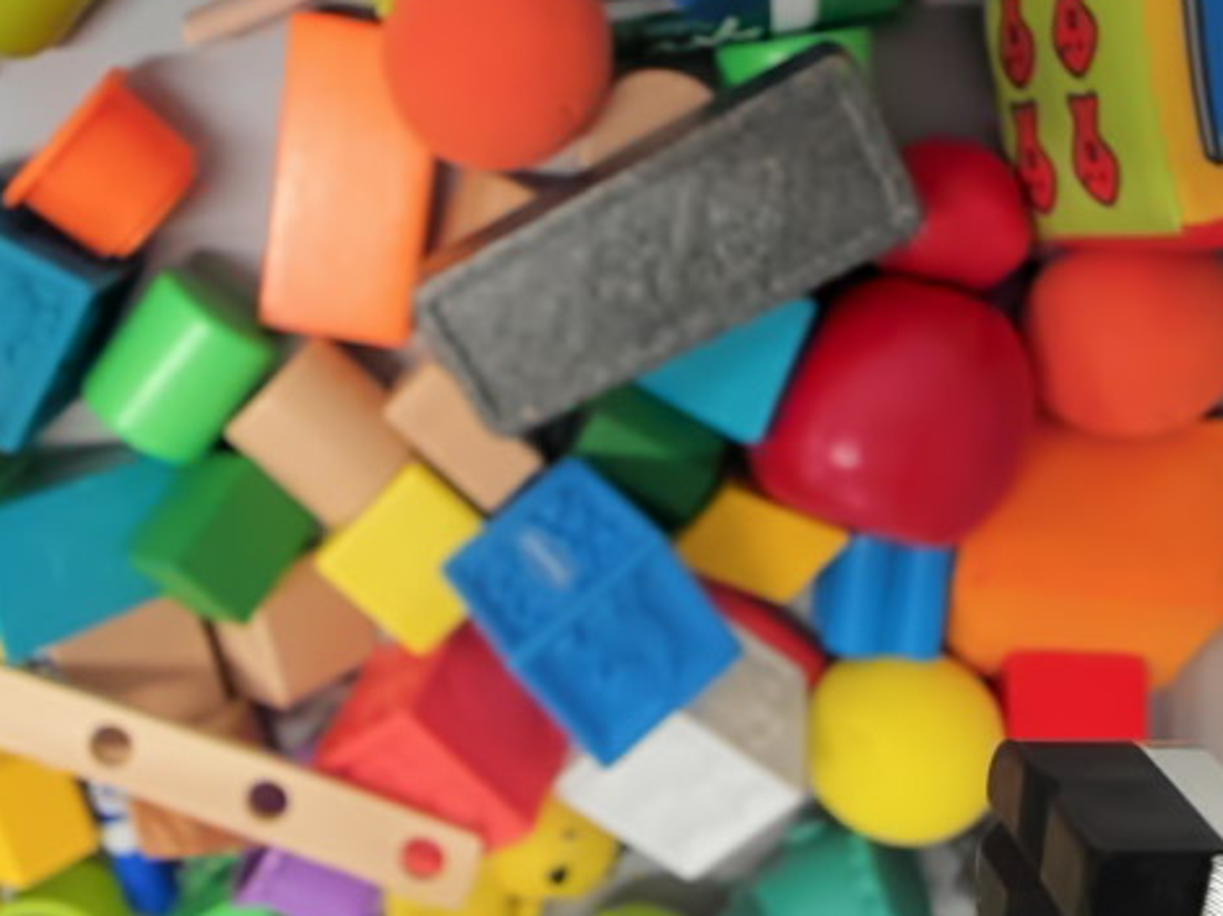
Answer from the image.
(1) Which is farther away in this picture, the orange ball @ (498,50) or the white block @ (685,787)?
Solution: white block
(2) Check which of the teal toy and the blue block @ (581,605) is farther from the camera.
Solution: teal toy
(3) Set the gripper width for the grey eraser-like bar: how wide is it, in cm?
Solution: 5.3
